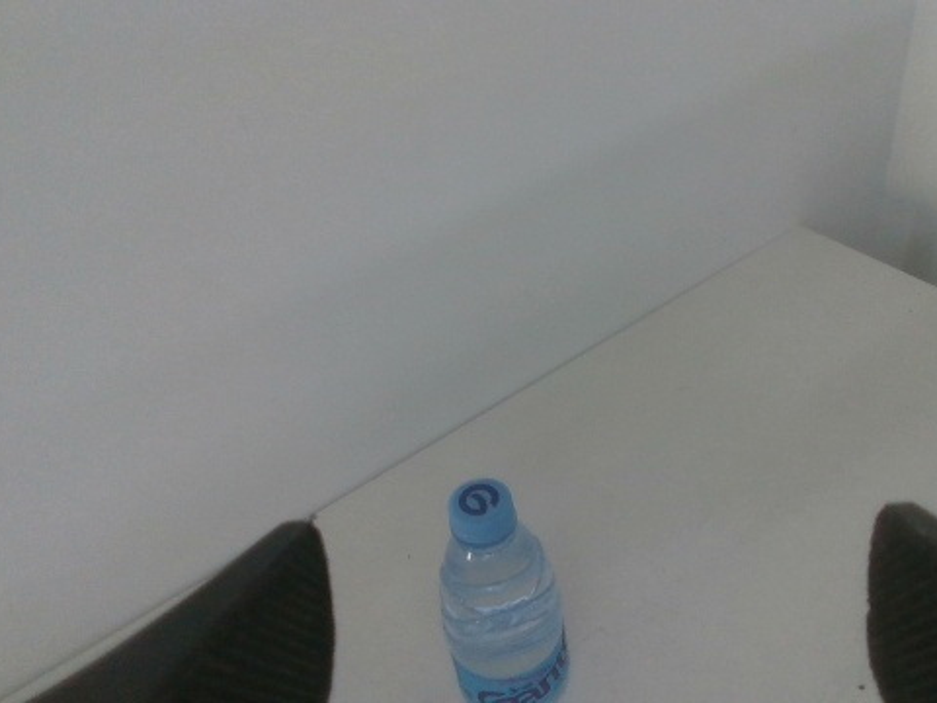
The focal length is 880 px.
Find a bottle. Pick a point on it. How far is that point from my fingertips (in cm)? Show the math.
Where the fingertips would meet: at (599, 582), depth: about 11.9 cm
Bottle: at (502, 616), depth: about 43.1 cm
Ahead = object depth - fingertip depth = 43.1 - 11.9 = 31.2 cm
Right of the fingertips: about -3.7 cm
Down from the fingertips: about 9.7 cm
Total distance = sqrt(ahead^2 + right^2 + down^2) = sqrt(31.2^2 + (-3.7)^2 + 9.7^2) = 32.9 cm
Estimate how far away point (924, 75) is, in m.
0.859
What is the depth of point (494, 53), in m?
0.566
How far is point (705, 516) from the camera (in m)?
0.640
